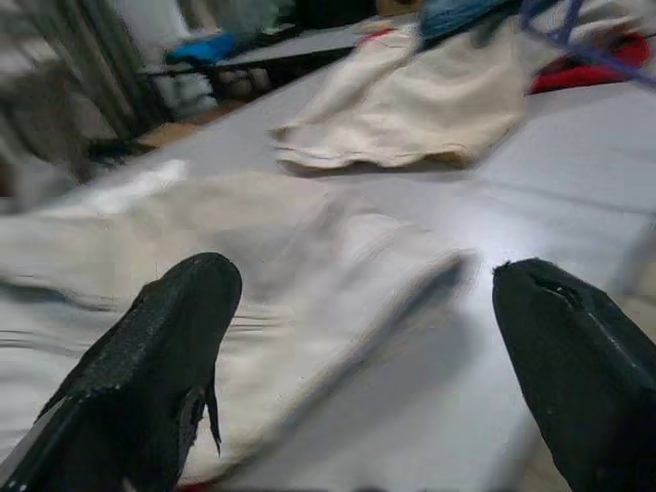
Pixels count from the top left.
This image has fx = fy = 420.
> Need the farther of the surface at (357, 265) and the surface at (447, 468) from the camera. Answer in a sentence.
I think the surface at (357, 265).
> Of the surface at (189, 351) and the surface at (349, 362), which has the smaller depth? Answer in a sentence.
That's the surface at (189, 351).
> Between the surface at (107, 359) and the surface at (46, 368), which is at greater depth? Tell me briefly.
The surface at (46, 368), by depth.
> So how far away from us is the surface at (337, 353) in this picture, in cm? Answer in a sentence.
That's 19.1 centimetres.
